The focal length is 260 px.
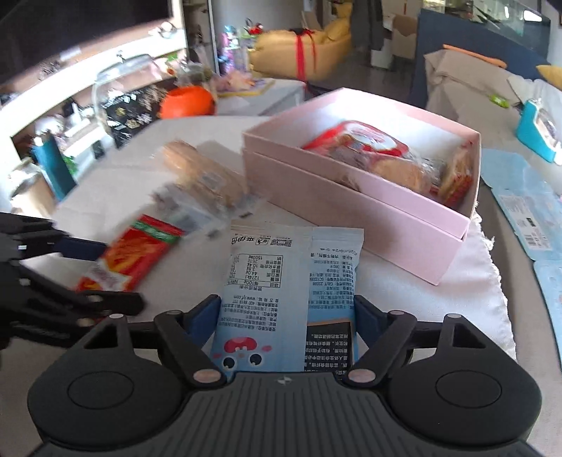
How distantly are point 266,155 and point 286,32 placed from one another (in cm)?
171.3

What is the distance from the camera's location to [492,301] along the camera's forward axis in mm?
158

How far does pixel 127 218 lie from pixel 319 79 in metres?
1.833

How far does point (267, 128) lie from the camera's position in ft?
0.780

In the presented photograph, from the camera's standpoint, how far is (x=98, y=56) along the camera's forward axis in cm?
121.0

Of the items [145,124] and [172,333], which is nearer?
[172,333]

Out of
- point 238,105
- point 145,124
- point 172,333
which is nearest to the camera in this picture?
point 172,333

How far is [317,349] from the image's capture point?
11.2cm

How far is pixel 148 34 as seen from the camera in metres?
1.461

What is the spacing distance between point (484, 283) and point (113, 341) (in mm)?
248

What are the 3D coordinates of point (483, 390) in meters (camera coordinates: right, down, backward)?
(0.048, 0.037, -0.041)

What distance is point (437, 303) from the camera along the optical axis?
167 mm

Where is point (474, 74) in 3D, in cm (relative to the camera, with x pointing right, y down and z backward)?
(108.1, -92.1, -97.2)

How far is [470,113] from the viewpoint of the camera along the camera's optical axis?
73.0 centimetres

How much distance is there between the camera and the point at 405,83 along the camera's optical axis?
2.451m

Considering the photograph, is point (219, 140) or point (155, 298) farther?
point (219, 140)

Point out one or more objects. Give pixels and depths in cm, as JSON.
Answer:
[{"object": "pink box", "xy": [351, 207], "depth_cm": 19.0}, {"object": "light blue snack packet", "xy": [285, 281], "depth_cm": 13.2}, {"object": "red-and-white packet", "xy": [365, 141], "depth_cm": 27.9}]

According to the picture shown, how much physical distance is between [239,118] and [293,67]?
1.442m
